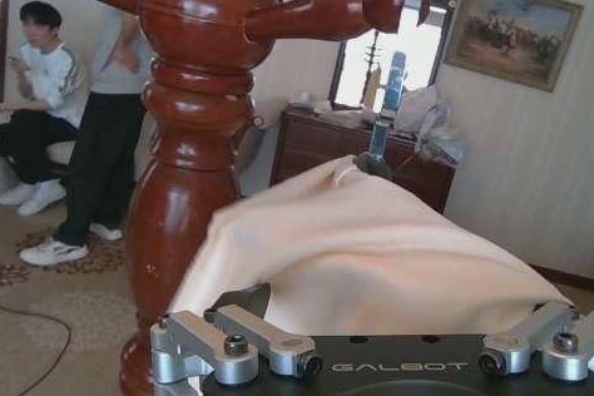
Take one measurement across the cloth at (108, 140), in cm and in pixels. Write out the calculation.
True size ≈ 67.0 cm
Edges: (91, 222), (119, 95)
Size in pixels = √((119 - 91)² + (222 - 95)²) = 130 px
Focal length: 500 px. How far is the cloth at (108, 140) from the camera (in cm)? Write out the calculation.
Distance from the camera = focal length × true size / size in pixels = 500 × 67.0 / 130 = 257.7 cm
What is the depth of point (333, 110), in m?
3.250
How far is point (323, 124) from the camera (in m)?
3.085
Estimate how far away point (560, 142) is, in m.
3.555
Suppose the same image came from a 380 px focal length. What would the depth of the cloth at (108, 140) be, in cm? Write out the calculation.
Distance from the camera = focal length × true size / size in pixels = 380 × 67.0 / 130 = 195.8 cm
